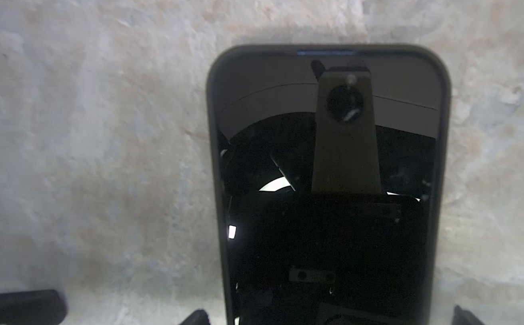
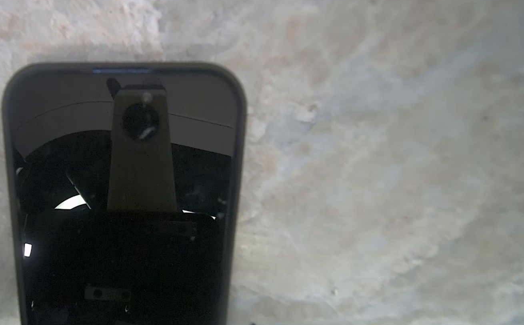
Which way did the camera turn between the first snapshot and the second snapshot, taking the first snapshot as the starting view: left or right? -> Right
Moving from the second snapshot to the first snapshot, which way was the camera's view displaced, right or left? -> Left
